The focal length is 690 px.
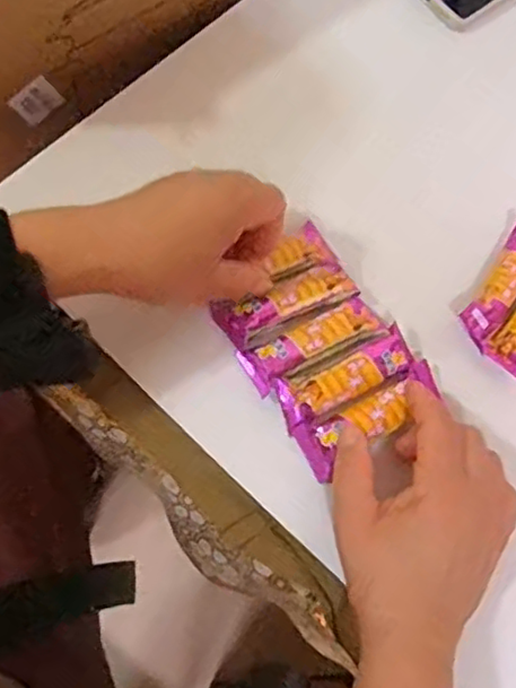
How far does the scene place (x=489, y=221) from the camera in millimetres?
471

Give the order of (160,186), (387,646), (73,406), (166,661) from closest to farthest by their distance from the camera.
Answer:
(387,646) < (160,186) < (73,406) < (166,661)

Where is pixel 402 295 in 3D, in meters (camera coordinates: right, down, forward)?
(0.094, -0.032, 0.449)

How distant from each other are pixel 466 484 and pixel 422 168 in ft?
0.761

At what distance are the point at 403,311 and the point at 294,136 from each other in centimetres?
14.7

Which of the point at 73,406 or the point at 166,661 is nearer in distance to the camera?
the point at 73,406

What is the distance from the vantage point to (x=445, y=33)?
50.5 centimetres

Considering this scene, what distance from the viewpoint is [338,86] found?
487mm

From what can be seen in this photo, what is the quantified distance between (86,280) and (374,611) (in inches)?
8.35

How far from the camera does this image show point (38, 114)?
1.556ft

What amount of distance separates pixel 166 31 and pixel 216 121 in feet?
0.274

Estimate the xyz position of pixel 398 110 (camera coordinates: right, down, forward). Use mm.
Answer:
(100, -167, 490)

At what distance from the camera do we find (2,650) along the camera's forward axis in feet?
1.403

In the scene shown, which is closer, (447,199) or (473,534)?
(473,534)

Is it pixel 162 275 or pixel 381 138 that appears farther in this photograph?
pixel 381 138

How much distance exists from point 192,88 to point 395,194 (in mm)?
158

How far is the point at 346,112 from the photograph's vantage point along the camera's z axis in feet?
1.595

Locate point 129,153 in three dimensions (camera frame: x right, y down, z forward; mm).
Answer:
(-86, -128, 457)

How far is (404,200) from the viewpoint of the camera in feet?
1.569

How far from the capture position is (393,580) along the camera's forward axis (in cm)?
33.8

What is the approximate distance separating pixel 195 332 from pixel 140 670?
57.1cm

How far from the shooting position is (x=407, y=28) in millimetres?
503

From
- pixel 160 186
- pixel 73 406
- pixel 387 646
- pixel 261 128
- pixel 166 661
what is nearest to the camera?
pixel 387 646
